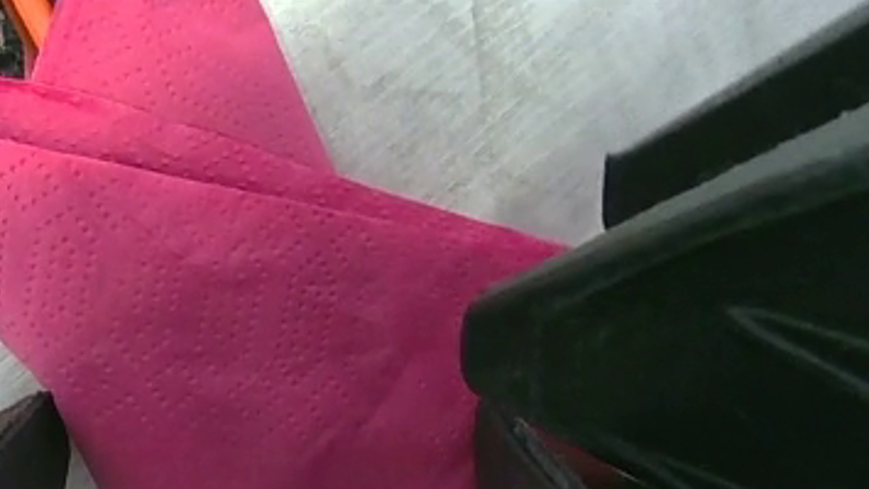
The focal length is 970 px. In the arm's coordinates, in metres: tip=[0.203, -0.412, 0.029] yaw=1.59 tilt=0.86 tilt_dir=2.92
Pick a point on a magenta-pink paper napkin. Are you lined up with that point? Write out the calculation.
Magenta-pink paper napkin: pixel (236, 316)
Going straight down, the gripper lands at: (271, 412)
Gap right in the picture ≈ -0.007 m
Gap up in the picture ≈ 0.015 m
Picture right, in the arm's axes = (cos(yaw), sin(yaw)) = (cos(1.59), sin(1.59)) = (-0.019, 1.000)
Picture up, in the arm's axes = (-sin(yaw), cos(yaw)) = (-1.000, -0.019)
Move = gap right * picture right + gap up * picture up = -0.007 * (-0.019, 1.000) + 0.015 * (-1.000, -0.019) = (-0.015, -0.007) m
Target = tip + move = (0.203, -0.412) + (-0.015, -0.007) = (0.188, -0.419) m
Distance to move = sqrt((-0.015)^2 + (-0.007)^2) = 0.017 m
Lined up (within 0.02 m)? 0.017 < 0.02, so yes
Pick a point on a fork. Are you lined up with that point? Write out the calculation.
Fork: pixel (1, 52)
Going straight down, the gripper lands at: (271, 412)
Gap right in the picture ≈ -0.040 m
Gap up in the picture ≈ 0.054 m
Picture right, in the arm's axes = (cos(yaw), sin(yaw)) = (cos(1.59), sin(1.59)) = (-0.019, 1.000)
Picture up, in the arm's axes = (-sin(yaw), cos(yaw)) = (-1.000, -0.019)
Move = gap right * picture right + gap up * picture up = -0.040 * (-0.019, 1.000) + 0.054 * (-1.000, -0.019) = (-0.053, -0.041) m
Target = tip + move = (0.203, -0.412) + (-0.053, -0.041) = (0.150, -0.453) m
Distance to move = sqrt((-0.053)^2 + (-0.041)^2) = 0.067 m
Lined up (within 0.02 m)? 0.067 >= 0.02, so no
